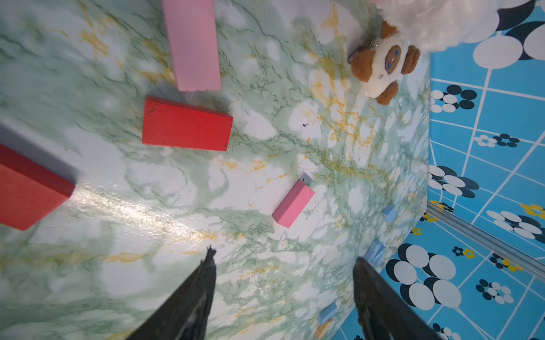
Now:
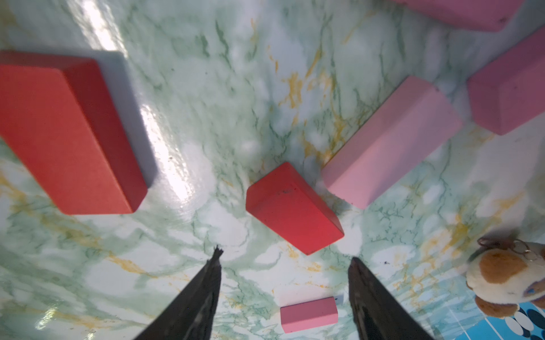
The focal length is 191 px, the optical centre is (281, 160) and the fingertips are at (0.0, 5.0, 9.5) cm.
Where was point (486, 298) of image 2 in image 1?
[376, 94]
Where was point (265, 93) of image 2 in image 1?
[77, 57]
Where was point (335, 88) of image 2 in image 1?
[120, 21]
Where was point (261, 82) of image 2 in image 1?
[66, 51]
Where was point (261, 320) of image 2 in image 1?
[270, 236]
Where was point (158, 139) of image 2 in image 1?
[44, 141]
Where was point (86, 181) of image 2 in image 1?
[14, 194]
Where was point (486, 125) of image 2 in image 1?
out of view
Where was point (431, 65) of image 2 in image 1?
out of view
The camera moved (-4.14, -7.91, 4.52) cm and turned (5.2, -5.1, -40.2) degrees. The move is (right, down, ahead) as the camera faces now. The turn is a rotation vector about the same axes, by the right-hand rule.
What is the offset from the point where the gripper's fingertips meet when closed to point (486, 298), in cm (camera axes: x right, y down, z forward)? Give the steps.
Match in image 1: (376, 94)
Lens distortion: small, but non-square pixels can throw off triangulation
Estimated depth ≈ 18.1 cm
Right of the camera ≈ 19.5 cm
Down from the camera ≈ 12.5 cm
From the fingertips = (right, down, depth) − fingertips = (19.5, 12.5, 18.1) − (0.0, 5.0, 9.5) = (19.5, 7.5, 8.6) cm
Between the fingers? no
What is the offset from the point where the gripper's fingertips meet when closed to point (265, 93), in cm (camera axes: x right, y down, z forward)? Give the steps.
Match in image 1: (77, 57)
Lens distortion: small
Corrected for the turn = (77, 57) rotated by (-5.2, 5.1, 40.2) degrees = (212, -4)
Disparity in y = -4 − 93 = -97 px
Pixels from centre = -4 − 160 = -164 px
Depth = (focal length × move down − pixels from centre × move ahead) / disparity = (191 × (-7.91) − (-164) × 4.52) / (-97) = (-1510.81 − (-741.28)) / (-97) = -769.53 / (-97) = 7.9 cm
Right of the camera ≈ -0.7 cm
Down from the camera ≈ -2.6 cm
From the fingertips = (right, down, depth) − fingertips = (-0.7, -2.6, 7.9) − (0.0, 5.0, 9.5) = (-0.7, -7.6, -1.6) cm
Between the fingers? no
